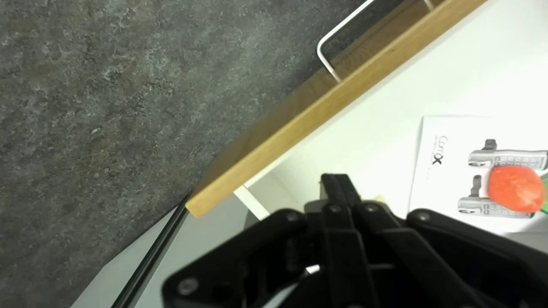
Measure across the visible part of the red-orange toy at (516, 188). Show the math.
Actual size: about 5.0 cm
Opposite edges: (515, 211), (518, 166)
Size in the image = sqrt((518 - 515)^2 + (211 - 166)^2) = 45 px
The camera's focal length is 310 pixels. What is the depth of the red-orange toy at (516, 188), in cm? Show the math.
Distance from the camera = focal length * actual size / size in the image = 310 * 5.0 / 45 = 34.4 cm
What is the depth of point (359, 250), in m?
0.10
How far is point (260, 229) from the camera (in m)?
0.11
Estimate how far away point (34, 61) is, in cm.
110.4
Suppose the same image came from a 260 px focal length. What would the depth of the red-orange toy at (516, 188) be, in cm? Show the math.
Distance from the camera = focal length * actual size / size in the image = 260 * 5.0 / 45 = 28.9 cm
